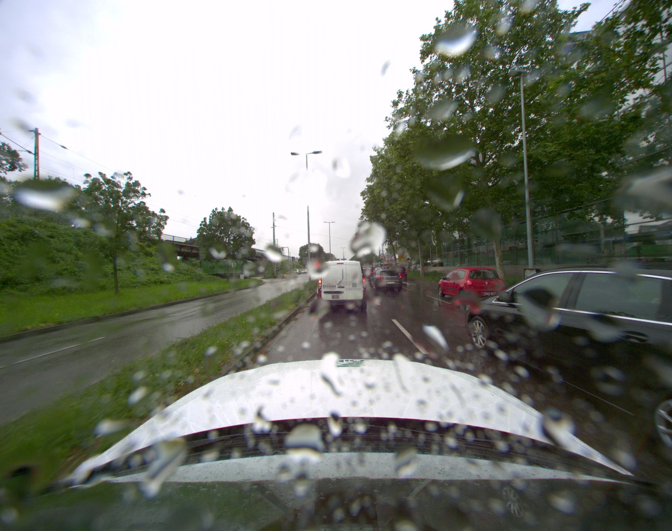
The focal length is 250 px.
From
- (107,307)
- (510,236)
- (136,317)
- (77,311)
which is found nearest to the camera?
(77,311)

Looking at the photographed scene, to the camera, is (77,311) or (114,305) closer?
(77,311)

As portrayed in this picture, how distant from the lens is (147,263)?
25799 millimetres

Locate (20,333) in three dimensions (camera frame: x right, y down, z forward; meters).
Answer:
(-9.68, 2.05, 7.59)

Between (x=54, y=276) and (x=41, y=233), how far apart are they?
21.4 feet

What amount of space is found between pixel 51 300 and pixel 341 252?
15407 millimetres

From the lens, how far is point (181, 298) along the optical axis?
15437 millimetres

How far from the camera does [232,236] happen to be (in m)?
28.3

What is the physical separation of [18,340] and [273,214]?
148 ft

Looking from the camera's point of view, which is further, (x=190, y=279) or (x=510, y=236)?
(x=510, y=236)

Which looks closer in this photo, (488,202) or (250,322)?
(250,322)

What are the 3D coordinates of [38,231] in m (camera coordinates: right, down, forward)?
(-22.47, -2.37, 18.70)

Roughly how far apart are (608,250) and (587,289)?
72.0 feet

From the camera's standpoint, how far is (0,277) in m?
13.3

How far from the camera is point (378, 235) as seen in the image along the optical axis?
48437mm

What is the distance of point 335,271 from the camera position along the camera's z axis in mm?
8444

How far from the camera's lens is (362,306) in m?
8.41

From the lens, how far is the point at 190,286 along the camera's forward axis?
72.8 ft

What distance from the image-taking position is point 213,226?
91.5 feet

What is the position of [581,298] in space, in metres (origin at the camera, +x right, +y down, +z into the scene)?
(2.77, 0.38, 2.89)

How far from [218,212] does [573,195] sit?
30872 mm

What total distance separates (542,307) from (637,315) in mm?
892

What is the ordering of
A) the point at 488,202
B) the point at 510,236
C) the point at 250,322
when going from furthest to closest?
1. the point at 510,236
2. the point at 488,202
3. the point at 250,322
